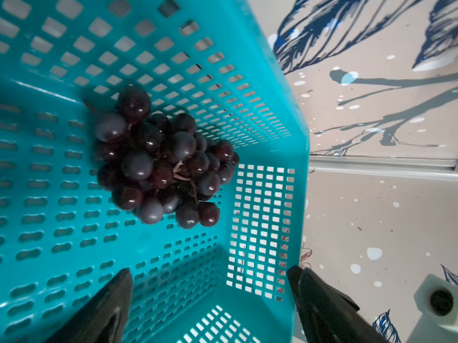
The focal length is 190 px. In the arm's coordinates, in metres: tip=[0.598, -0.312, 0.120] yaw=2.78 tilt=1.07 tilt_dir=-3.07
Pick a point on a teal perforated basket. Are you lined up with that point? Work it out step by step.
Teal perforated basket: pixel (38, 238)
Where the gripper would land if it went straight down: (107, 234)
Error right in the image ≈ -0.038 m
Error up in the image ≈ 0.011 m (measured parallel to the ground, though from here the point appears below the landing spot)
Image right, in the arm's axes = (cos(yaw), sin(yaw)) = (cos(2.78), sin(2.78)) = (-0.935, 0.354)
Image up, in the arm's axes = (-sin(yaw), cos(yaw)) = (-0.354, -0.935)
Move = error right × image right + error up × image up = -0.038 × (-0.935, 0.354) + 0.011 × (-0.354, -0.935) = (0.032, -0.024) m
Goal = tip + move = (0.598, -0.312) + (0.032, -0.024) = (0.630, -0.336) m
Length of the move = √(0.032² + (-0.024)²) = 0.040 m
Lined up (within 0.02 m)? 0.040 ≥ 0.02, so no
